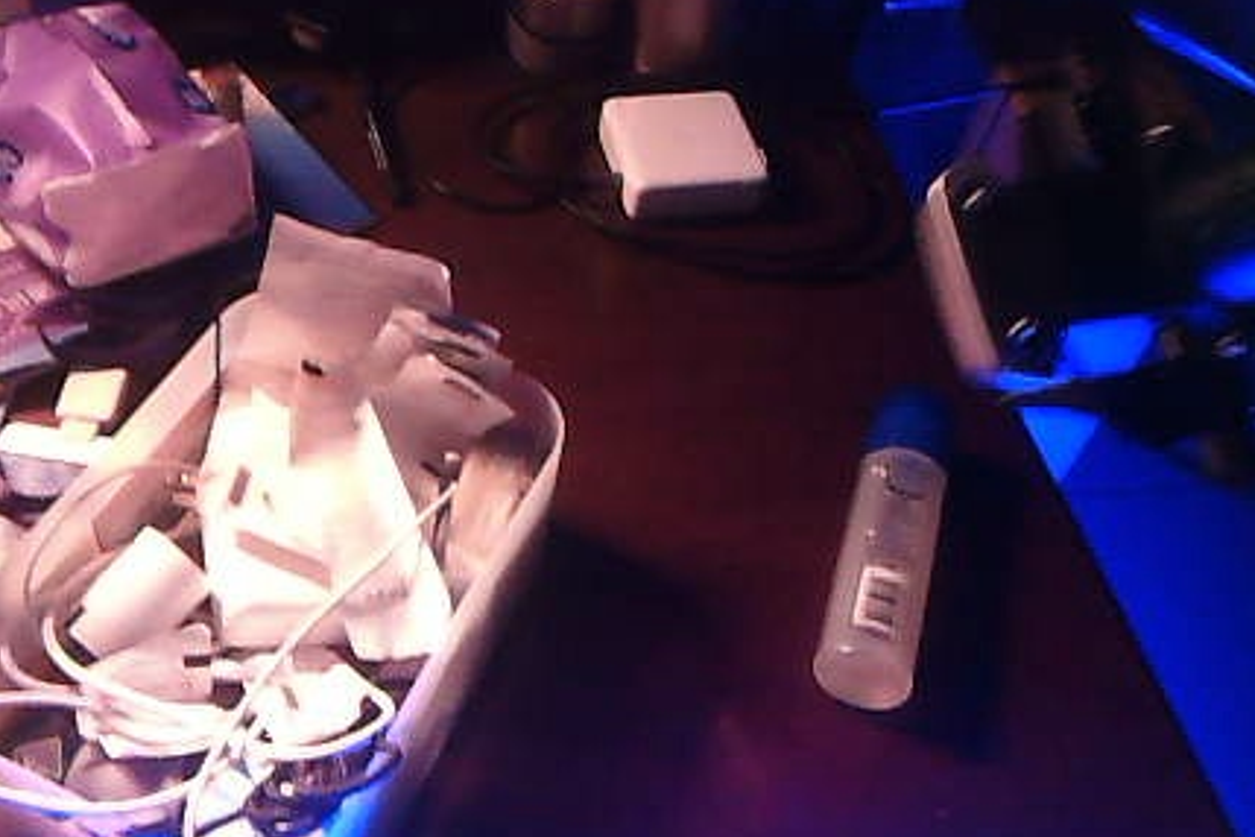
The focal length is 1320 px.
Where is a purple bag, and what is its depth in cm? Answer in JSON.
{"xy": [103, 153], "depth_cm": 60.2}
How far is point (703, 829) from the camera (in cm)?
50.2
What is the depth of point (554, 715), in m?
0.53
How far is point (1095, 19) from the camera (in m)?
0.85
